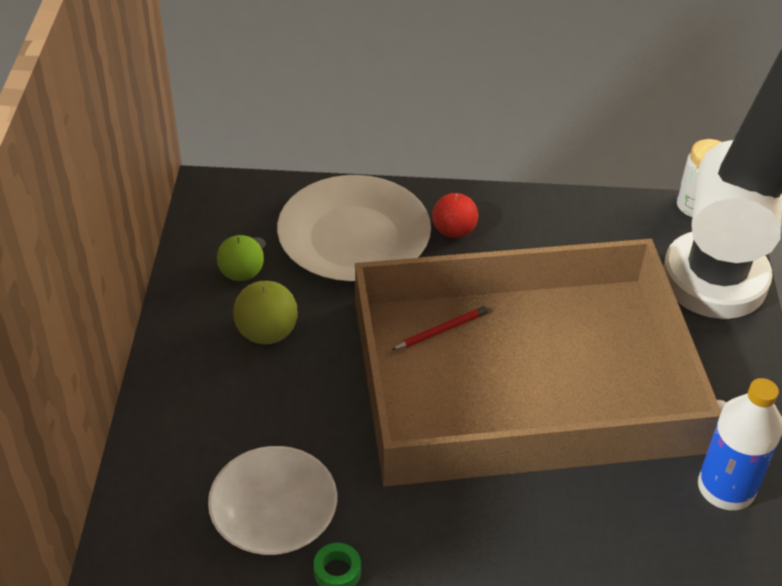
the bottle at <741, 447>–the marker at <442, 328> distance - 0.43m
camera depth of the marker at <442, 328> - 1.59m
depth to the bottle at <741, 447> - 1.34m
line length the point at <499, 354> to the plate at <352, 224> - 0.31m
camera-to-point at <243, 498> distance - 1.41m
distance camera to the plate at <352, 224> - 1.74m
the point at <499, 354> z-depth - 1.57m
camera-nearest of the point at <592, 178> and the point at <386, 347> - the point at <386, 347>
